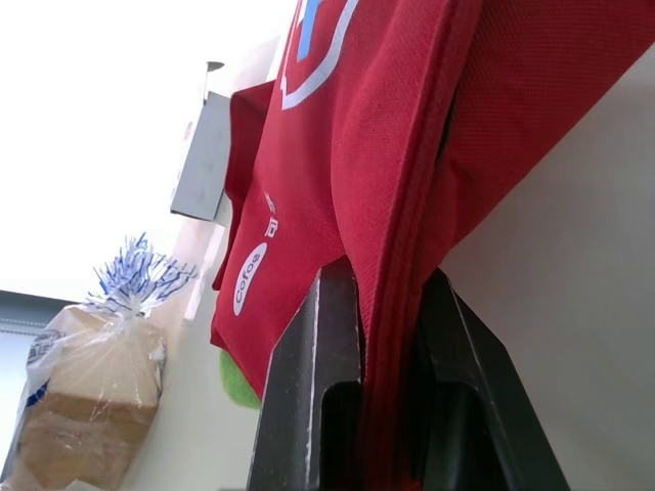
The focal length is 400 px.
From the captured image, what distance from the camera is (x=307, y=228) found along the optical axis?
5.08 inches

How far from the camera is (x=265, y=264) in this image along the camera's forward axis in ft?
0.525

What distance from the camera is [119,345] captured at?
46.3 centimetres

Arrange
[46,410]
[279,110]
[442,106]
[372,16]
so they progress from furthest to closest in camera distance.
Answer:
[46,410] → [279,110] → [372,16] → [442,106]

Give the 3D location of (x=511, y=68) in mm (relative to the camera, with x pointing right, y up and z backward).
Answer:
(29, 29, -63)

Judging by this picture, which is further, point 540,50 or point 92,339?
point 92,339

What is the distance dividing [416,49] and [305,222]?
0.075 m

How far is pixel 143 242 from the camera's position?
1.531ft

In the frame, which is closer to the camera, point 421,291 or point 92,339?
point 421,291

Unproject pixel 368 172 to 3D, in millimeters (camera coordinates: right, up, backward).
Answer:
(8, 14, -73)

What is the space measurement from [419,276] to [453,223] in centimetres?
1.3

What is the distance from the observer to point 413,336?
6.3cm

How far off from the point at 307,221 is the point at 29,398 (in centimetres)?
47.3

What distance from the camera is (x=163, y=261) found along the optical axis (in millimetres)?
472

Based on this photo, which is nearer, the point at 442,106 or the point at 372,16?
the point at 442,106

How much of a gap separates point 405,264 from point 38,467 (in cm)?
61.0

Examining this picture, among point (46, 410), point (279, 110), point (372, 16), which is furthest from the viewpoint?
point (46, 410)

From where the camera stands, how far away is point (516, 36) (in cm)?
6.1

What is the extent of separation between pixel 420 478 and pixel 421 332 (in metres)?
0.023

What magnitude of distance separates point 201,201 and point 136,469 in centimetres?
32.6

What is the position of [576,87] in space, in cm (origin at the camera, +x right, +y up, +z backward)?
(4.4, 2.8, -6.8)

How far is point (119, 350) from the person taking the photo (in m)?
0.461

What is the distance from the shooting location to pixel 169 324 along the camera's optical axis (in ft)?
1.678
